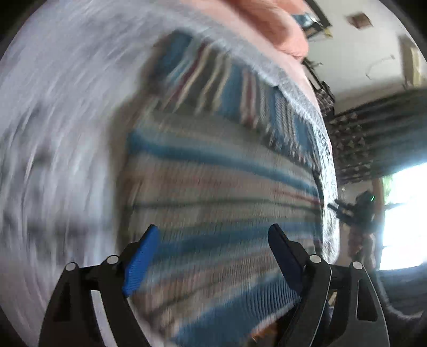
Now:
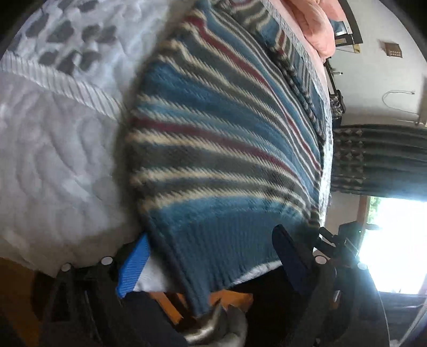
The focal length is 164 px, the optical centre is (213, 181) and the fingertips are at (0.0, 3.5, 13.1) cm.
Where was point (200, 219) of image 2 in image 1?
[202, 321]
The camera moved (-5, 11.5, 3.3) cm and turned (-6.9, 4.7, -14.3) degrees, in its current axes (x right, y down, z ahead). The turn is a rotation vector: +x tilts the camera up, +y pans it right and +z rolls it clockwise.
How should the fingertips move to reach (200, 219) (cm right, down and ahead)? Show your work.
Match in image 1: (202, 321)
Lens distortion: too large to triangulate
Depth ≈ 13.1 cm
Right of the camera = (x - centre x) · depth / focal length = (200 - 213) · 13.1 / 164 = -1.0 cm
Down from the camera = (y - centre y) · depth / focal length = (219 - 181) · 13.1 / 164 = 3.0 cm
Offset = (right, down, depth) - fingertips = (-1.0, 3.0, 13.1) - (0.0, 3.5, 13.1) = (-1.0, -0.5, 0.0) cm
Would the fingertips close on that exact spot? yes
